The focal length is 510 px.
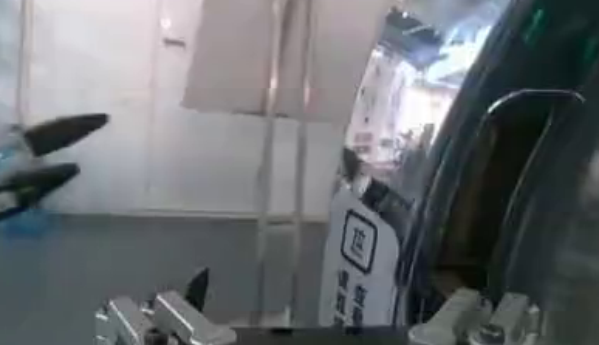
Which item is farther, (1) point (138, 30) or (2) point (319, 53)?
(1) point (138, 30)

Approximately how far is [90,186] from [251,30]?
7.645ft

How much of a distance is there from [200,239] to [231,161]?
0.79 meters

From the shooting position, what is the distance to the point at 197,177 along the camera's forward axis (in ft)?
11.56

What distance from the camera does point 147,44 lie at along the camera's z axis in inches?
130.08

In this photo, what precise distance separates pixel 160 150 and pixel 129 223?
54.5 centimetres

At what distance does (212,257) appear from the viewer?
2.55m

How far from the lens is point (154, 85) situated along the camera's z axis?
11.008 feet

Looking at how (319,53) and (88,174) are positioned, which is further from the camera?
(88,174)

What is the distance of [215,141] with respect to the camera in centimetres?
353.6

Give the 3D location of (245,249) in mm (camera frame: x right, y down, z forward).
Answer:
(-293, 413, 2754)

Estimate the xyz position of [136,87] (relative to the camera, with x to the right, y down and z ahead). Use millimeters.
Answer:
(-1071, -559, 3324)

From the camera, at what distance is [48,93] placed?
3.15 meters

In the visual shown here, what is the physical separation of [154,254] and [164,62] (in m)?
1.43

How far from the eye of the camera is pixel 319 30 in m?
1.53

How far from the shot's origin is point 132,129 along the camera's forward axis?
3.35m

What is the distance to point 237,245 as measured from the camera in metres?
2.87

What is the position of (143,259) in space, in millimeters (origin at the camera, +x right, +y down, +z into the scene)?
(-742, 409, 2414)

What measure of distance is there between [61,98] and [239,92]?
2.20 metres

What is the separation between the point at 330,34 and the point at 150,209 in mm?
2295
